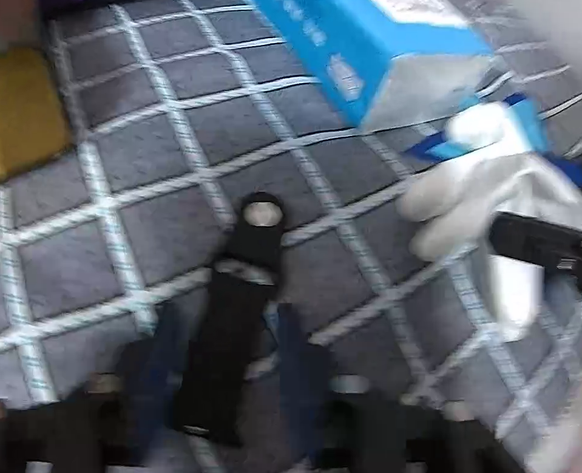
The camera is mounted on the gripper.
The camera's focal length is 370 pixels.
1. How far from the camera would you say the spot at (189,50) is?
The spot at (189,50) sits 18.1 cm from the camera.
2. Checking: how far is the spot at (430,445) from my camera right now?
The depth of the spot at (430,445) is 7.2 cm.
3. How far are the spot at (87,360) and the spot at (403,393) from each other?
A straight line from the spot at (87,360) to the spot at (403,393) would be 11.5 cm long.
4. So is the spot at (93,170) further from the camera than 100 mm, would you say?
yep
